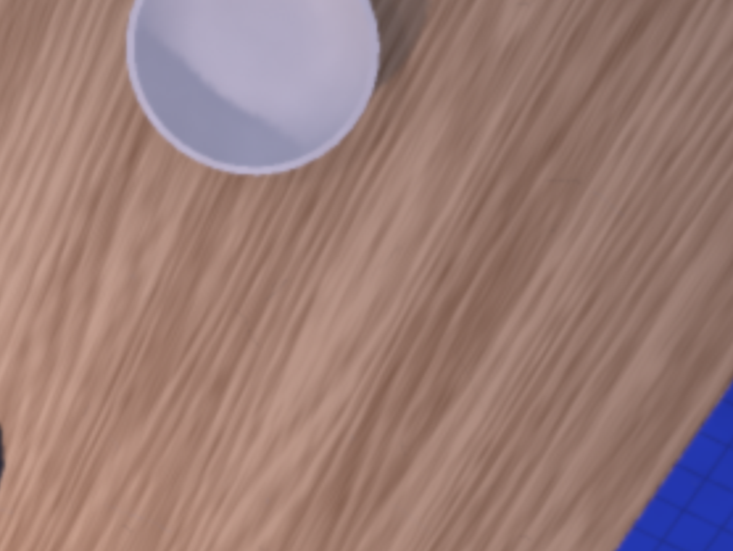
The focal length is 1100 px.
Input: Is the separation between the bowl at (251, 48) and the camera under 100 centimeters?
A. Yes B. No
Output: A
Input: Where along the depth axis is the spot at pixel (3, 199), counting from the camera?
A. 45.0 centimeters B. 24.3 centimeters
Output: A
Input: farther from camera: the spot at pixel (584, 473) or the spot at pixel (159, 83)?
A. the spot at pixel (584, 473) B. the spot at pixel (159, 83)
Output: A
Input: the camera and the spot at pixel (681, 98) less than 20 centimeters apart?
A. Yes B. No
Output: B
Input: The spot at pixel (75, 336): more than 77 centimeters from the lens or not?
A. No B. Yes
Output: A
